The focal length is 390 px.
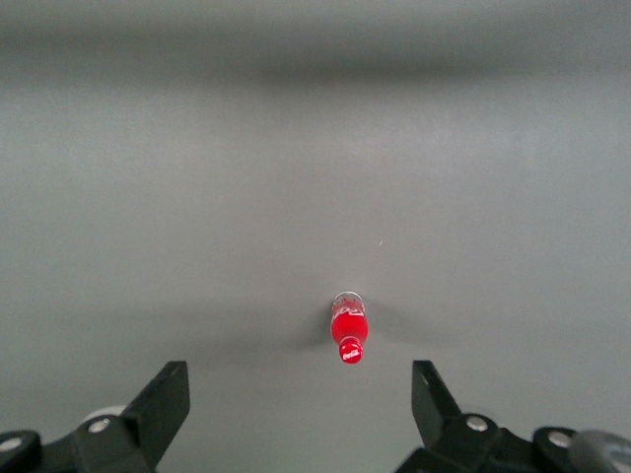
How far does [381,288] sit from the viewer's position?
2.079ft

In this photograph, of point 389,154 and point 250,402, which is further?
point 250,402

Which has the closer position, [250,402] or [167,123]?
[167,123]

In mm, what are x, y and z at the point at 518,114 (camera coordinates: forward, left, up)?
(589, -294, 178)

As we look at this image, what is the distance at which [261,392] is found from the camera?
0.664m

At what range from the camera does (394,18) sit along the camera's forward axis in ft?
1.890

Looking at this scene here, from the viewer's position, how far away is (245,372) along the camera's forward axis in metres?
0.658

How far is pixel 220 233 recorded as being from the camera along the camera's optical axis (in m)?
0.625

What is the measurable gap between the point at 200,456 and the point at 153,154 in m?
0.527

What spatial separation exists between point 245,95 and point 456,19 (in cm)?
32.9

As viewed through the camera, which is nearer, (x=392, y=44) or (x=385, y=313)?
(x=392, y=44)

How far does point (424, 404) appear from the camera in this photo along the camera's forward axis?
0.122 meters

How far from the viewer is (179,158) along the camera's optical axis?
61.0cm

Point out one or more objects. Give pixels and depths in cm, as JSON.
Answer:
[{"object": "bottle", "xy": [349, 333], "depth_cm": 53.4}]

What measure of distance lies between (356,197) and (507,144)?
0.241m

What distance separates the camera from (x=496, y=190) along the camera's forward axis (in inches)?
23.80

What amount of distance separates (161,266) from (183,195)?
0.123 meters

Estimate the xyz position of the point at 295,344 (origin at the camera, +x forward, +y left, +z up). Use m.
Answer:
(0.646, 0.043, -0.183)
